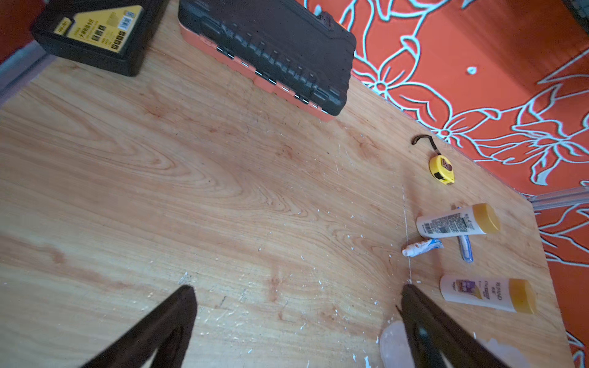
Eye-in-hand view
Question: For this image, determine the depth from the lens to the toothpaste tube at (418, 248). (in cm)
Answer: about 36.1 centimetres

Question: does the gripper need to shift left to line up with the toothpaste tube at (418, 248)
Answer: no

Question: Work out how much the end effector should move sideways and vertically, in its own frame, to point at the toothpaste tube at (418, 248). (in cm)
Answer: right 21.0 centimetres / down 17.8 centimetres

